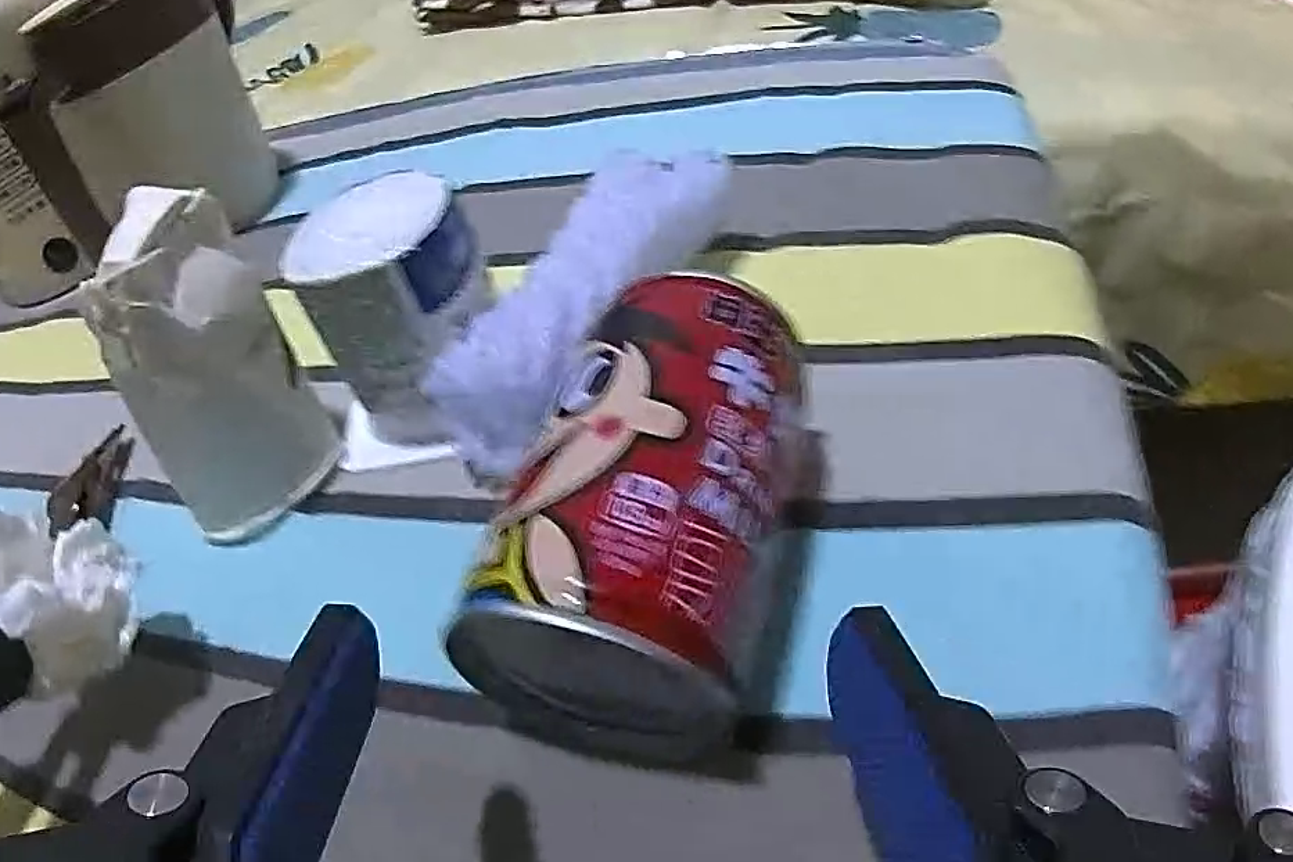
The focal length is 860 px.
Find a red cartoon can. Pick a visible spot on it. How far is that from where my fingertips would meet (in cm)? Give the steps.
Where the fingertips would meet: pixel (598, 645), depth ≈ 12.9 cm
Red cartoon can: pixel (613, 595), depth ≈ 12.5 cm
Forward = object depth − fingertip depth = 12.5 − 12.9 = -0.4 cm
Right of the fingertips ≈ 0.2 cm
Down from the fingertips ≈ -0.9 cm
Straight-line distance = √(forward² + right² + down²) = √((-0.4)² + 0.2² + (-0.9)²) = 1.0 cm
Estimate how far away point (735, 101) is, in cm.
32.8
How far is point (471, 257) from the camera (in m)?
0.21
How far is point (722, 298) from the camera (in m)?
0.17
